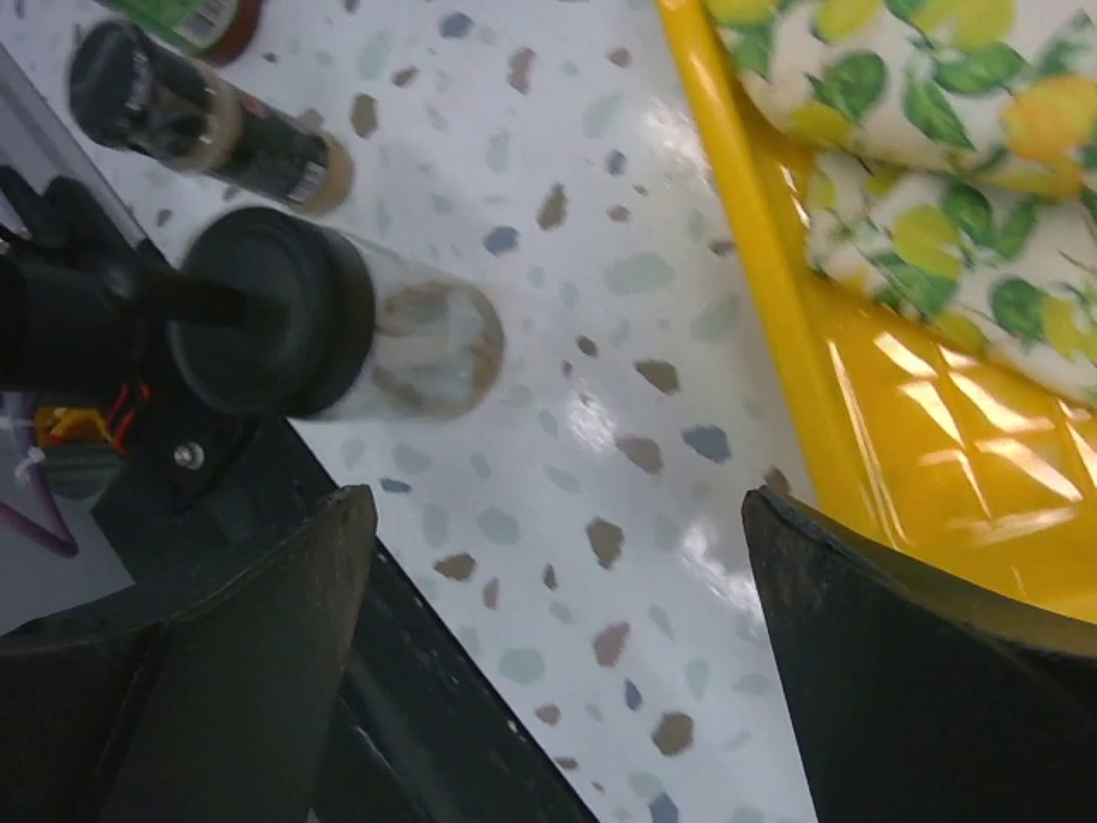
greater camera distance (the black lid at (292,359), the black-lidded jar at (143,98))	the black-lidded jar
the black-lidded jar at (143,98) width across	35mm
